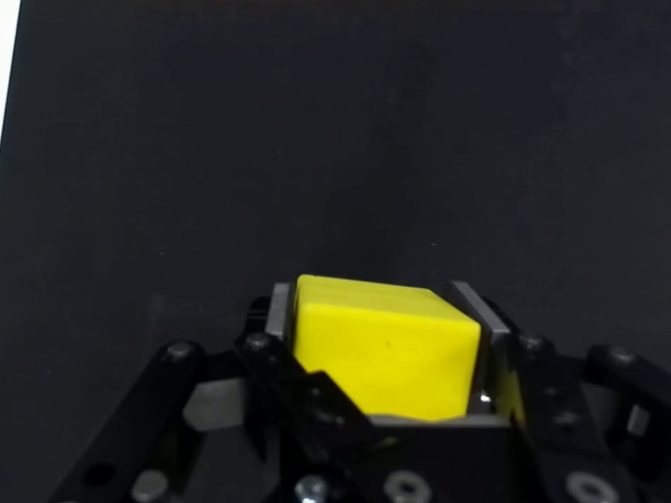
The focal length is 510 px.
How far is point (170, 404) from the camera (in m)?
0.10
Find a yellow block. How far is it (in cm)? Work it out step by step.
Position in the image: (384, 336)
Endpoints: (295, 339), (475, 360)
Apparent size = sqrt((475 - 295)^2 + (360 - 339)^2) = 181 px
True size ≈ 4.9 cm
Distance = focal length * true size / apparent size = 510 * 4.9 / 181 = 13.8 cm
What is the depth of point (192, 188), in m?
0.26
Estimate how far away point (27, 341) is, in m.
0.28
